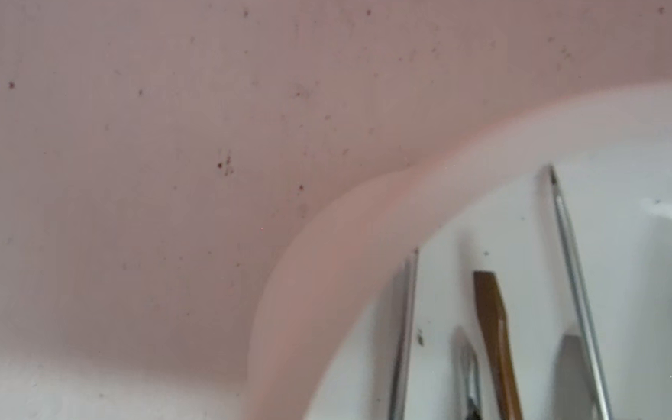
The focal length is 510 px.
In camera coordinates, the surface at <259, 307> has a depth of 0.124m.
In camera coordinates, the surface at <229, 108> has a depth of 0.119m.
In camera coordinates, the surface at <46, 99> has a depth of 0.109m.
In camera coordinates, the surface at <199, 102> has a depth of 0.117m.
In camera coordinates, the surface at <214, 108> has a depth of 0.118m.
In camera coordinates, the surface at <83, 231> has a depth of 0.113m.
